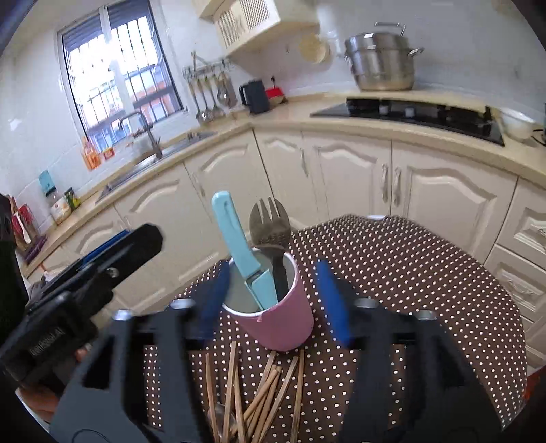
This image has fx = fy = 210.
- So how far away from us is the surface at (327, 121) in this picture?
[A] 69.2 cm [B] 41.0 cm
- [A]
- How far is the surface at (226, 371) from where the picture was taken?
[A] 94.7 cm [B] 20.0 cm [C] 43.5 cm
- [B]
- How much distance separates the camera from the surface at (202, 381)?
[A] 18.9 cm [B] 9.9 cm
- [A]
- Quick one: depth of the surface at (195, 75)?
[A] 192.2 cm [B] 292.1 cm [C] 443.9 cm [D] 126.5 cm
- [D]
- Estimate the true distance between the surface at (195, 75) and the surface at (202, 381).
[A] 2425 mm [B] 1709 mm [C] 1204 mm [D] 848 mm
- [B]
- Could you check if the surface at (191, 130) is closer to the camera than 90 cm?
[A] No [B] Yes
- [A]
